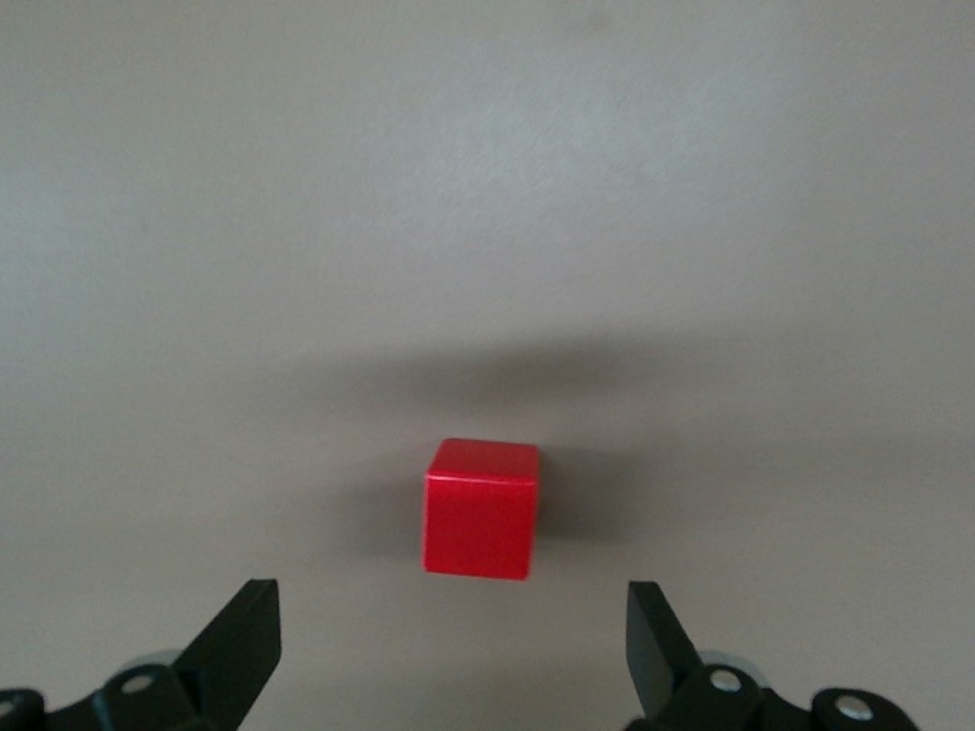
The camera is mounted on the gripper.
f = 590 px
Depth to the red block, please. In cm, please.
Seen from the camera, the red block lies at a depth of 25.1 cm.
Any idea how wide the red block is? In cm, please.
From the image, the width of the red block is estimated at 4.7 cm.
